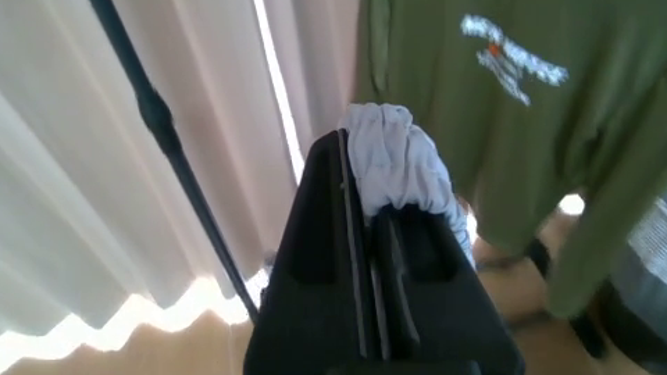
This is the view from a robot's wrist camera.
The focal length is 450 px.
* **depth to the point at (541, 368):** 1099 millimetres
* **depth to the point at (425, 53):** 670 millimetres
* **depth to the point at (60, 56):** 568 millimetres
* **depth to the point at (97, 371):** 1153 millimetres
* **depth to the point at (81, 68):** 589 millimetres
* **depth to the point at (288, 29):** 658 millimetres
